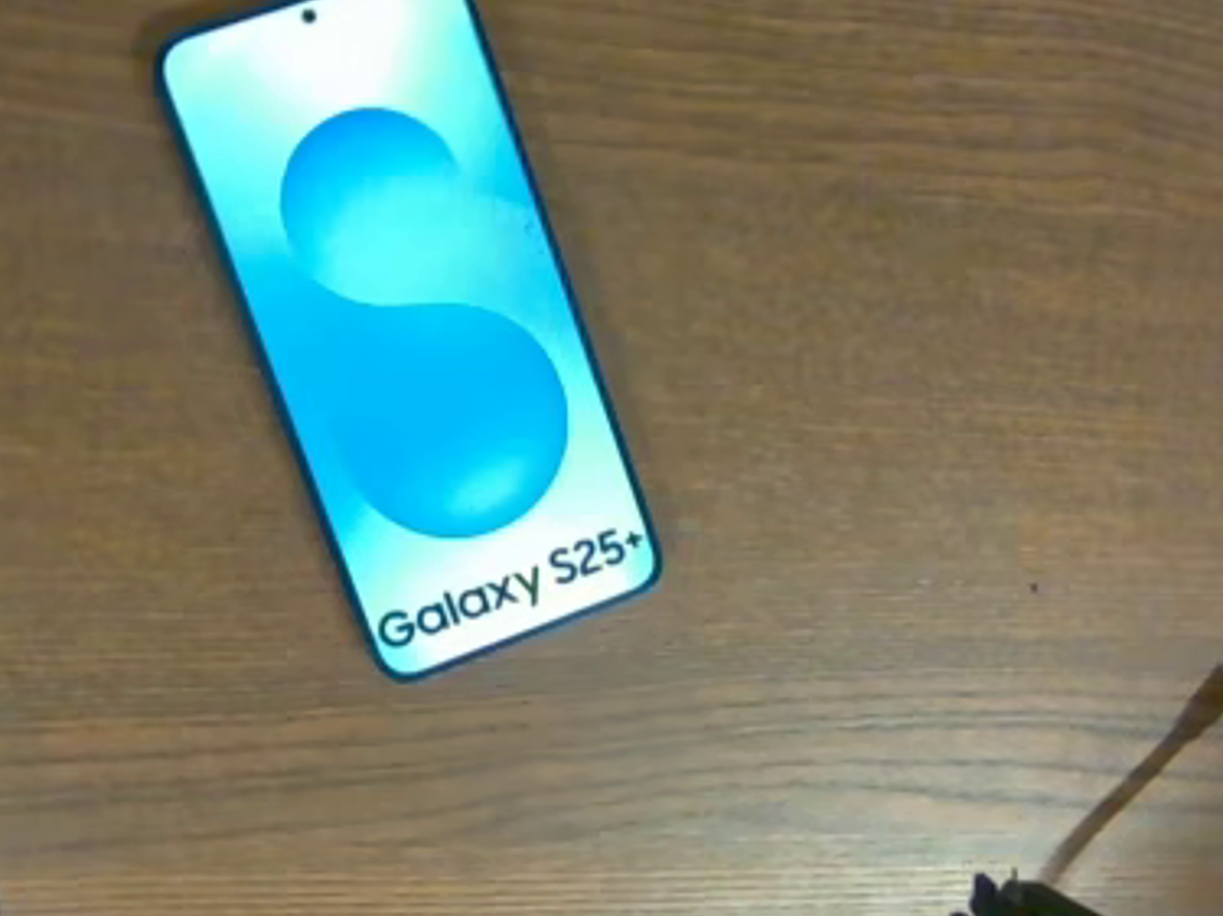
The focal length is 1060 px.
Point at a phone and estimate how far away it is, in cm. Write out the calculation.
Position in the image: (334, 92)
Edges: (264, 368), (560, 258)
Apparent size = √((560 − 264)² + (368 − 258)²) = 316 px
Real size ≈ 7.5 cm
Depth = focal length × real size / apparent size = 1060 × 7.5 / 316 = 25.2 cm
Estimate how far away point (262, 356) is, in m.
0.251
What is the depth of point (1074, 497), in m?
0.290
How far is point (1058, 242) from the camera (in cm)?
28.5
